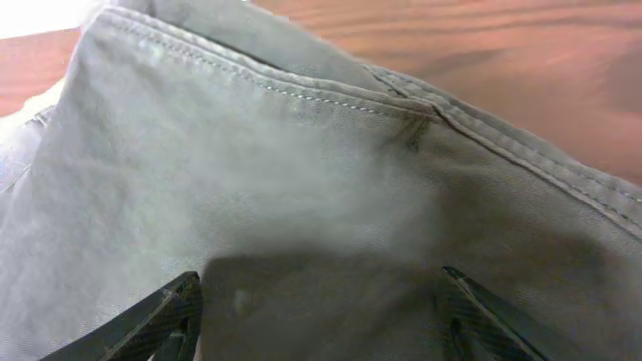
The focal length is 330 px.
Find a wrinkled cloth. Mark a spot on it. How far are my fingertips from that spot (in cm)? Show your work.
Where the fingertips would meet: pixel (317, 298), depth ≈ 9.5 cm
Wrinkled cloth: pixel (257, 161), depth ≈ 12.3 cm
Forward = object depth - fingertip depth = 12.3 - 9.5 = 2.8 cm
Right of the fingertips ≈ -2.3 cm
Down from the fingertips ≈ -4.1 cm
Distance = √(forward² + right² + down²) = √(2.8² + (-2.3)² + (-4.1)²) = 5.5 cm
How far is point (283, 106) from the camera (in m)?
0.13
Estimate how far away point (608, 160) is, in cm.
10.7
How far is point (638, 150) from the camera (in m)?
0.11
